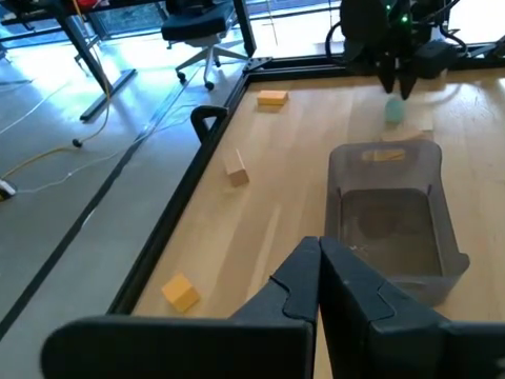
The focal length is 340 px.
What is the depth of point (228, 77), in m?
2.87
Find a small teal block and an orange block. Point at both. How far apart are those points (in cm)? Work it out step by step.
Small teal block: pixel (395, 108), depth ≈ 62.6 cm
Orange block: pixel (180, 293), depth ≈ 41.6 cm
Offset across the image ≈ 43.1 cm
Depth offset = 62.6 - 41.6 = 21.0 cm
Distance = sqrt(offset across the image^2 + depth offset^2) = sqrt(43.1^2 + 21.0^2) = 47.9 cm
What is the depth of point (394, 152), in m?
0.46
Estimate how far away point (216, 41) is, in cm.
265.2
